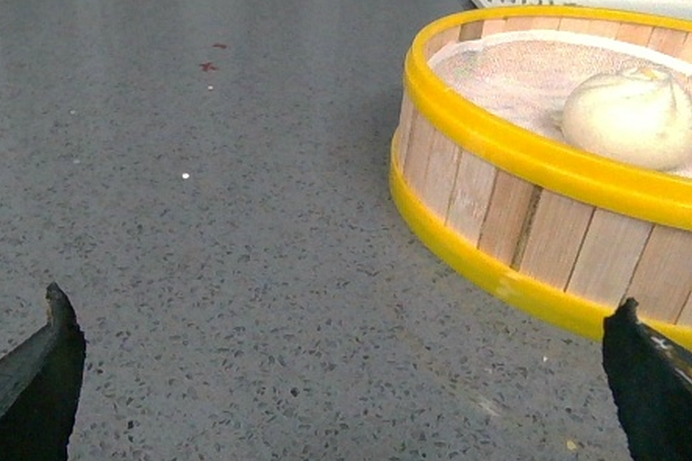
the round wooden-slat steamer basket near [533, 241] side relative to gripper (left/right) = right
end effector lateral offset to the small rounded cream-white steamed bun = 0.143 metres to the right
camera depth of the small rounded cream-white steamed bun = 0.268 metres
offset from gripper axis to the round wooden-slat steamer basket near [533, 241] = 0.083 metres to the right, then 0.056 metres down
